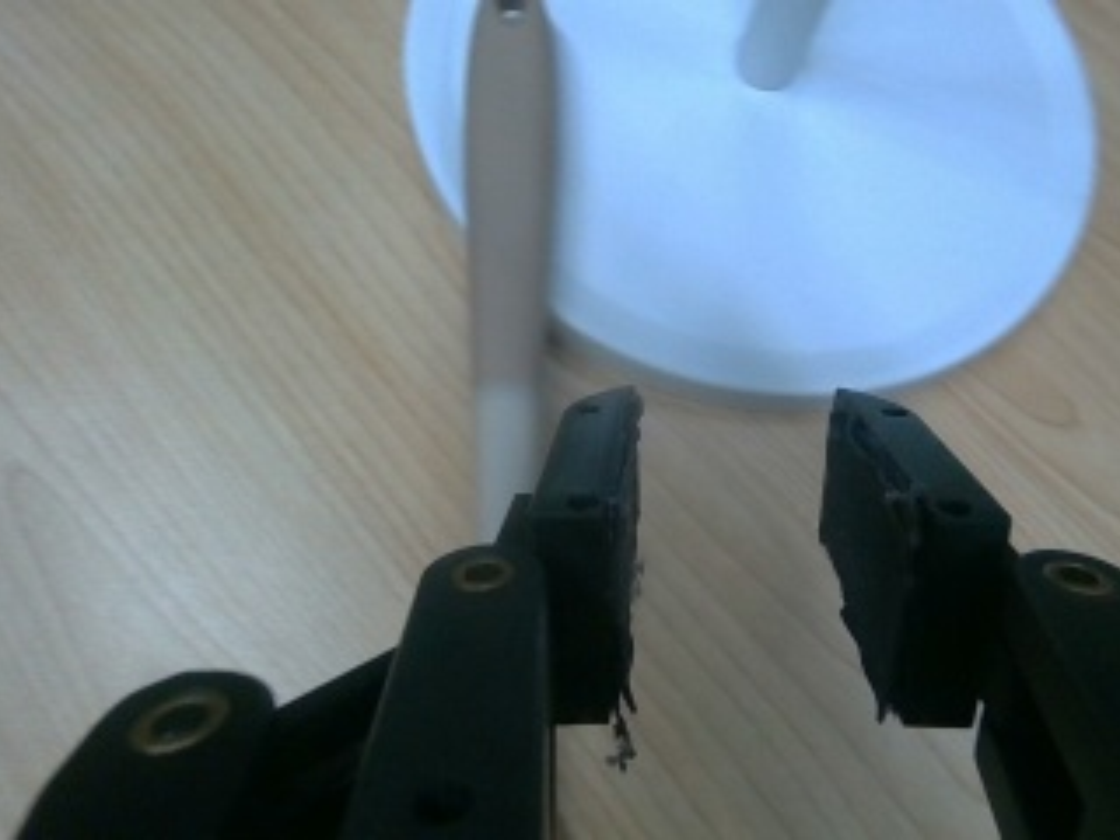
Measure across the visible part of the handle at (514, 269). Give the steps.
Actual span ~ 1.9 cm
Endpoints: (470, 269), (551, 269)
Span in the image = 551 - 470 = 81 px
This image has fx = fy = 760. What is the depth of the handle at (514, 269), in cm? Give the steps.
Distance = focal length * actual span / span in the image = 760 * 1.9 / 81 = 17.8 cm
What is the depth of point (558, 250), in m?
0.201
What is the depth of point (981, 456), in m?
0.212
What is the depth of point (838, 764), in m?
0.183
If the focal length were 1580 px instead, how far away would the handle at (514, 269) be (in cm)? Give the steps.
Distance = focal length * actual span / span in the image = 1580 * 1.9 / 81 = 37.1 cm
